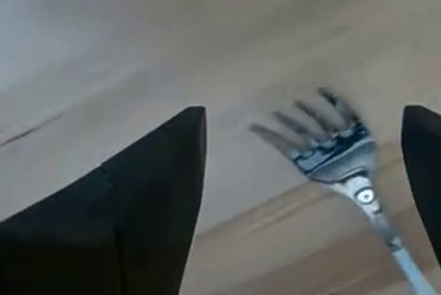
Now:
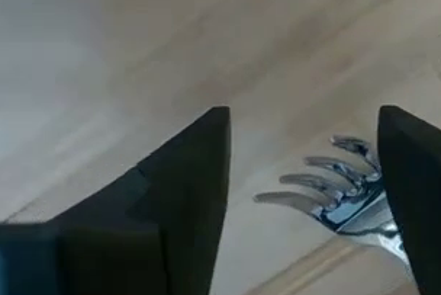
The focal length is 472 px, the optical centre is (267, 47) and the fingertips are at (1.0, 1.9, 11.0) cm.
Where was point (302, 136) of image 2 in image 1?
[291, 85]
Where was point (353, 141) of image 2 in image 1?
[330, 93]
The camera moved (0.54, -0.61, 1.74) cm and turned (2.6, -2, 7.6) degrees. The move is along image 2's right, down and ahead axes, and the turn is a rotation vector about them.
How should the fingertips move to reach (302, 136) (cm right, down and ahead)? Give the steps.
Match in image 1: (291, 85)
Lens distortion: small
Without the rotation = (291, 85) rotated by (-2.6, 2, -7.6) degrees = (314, 102)
Disparity in y = 102 - 136 = -34 px
Pixels from centre = 102 - 47 = 55 px
Depth = (focal length * move down - pixels from centre * move ahead) / disparity = (472 * (-0.61) - 55 * 1.74) / (-34) = (-287.92 - 95.7) / (-34) = -383.62 / (-34) = 11.3 cm
Right of the camera = (x - centre x) * depth / focal length = (302 - 267) * 11.3 / 472 = 0.8 cm
Down from the camera = (y - centre y) * depth / focal length = (136 - 47) * 11.3 / 472 = 2.1 cm
From the fingertips = (right, down, depth) - fingertips = (0.8, 2.1, 11.3) - (1.0, 1.9, 11.0) = (-0.2, 0.2, 0.3) cm
If I closed now, would that point be between the fingertips? yes
